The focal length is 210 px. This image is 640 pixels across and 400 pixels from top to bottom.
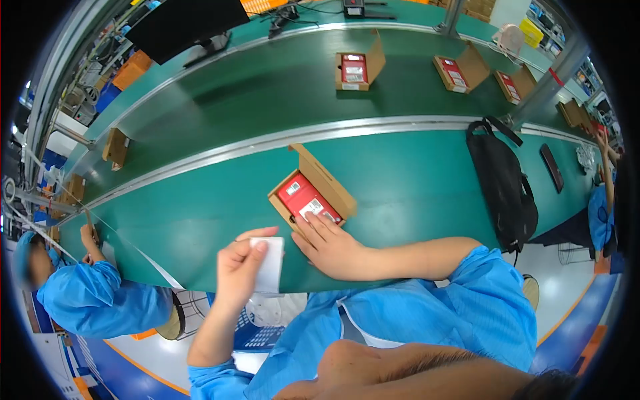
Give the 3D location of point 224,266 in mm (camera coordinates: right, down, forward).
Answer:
(-110, 73, 224)

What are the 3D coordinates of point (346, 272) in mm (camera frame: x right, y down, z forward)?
(49, 104, 310)

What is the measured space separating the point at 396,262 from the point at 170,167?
600 millimetres

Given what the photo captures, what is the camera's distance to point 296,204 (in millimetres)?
377

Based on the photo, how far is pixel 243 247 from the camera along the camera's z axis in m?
0.238

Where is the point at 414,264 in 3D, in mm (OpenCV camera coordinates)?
(156, 92, 289)

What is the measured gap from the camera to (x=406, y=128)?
0.401m

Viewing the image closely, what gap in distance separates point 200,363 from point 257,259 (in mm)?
213

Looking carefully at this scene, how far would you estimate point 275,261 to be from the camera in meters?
0.255

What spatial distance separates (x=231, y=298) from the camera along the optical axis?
0.720 ft

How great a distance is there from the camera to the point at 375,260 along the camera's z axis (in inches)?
11.97

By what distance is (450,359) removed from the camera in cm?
7.9

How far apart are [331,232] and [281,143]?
21.9 centimetres

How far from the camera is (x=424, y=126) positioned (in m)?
0.394

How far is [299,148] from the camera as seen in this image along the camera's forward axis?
0.291m
